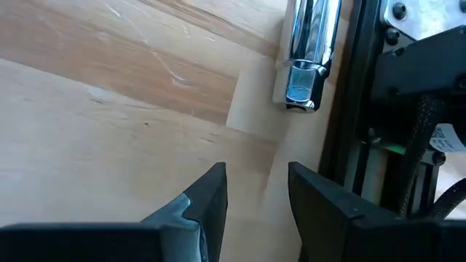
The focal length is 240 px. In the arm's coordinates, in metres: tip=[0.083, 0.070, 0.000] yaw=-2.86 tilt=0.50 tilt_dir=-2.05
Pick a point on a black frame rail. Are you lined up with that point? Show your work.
Black frame rail: pixel (349, 109)
Going straight down, the gripper lands at: (245, 165)
Gap right in the image ≈ 0.056 m
Gap up in the image ≈ 0.031 m
Image right, in the arm's axes = (cos(yaw), sin(yaw)) = (cos(-2.86), sin(-2.86)) = (-0.961, -0.278)
Image up, in the arm's axes = (-sin(yaw), cos(yaw)) = (0.278, -0.961)
Move = gap right × image right + gap up × image up = 0.056 × (-0.961, -0.278) + 0.031 × (0.278, -0.961) = (-0.045, -0.045) m
New position = tip + move = (0.083, 0.070) + (-0.045, -0.045) = (0.038, 0.025) m
Distance to move = √((-0.045)² + (-0.045)²) = 0.064 m
Lined up (within 0.02 m)? 0.064 ≥ 0.02, so no
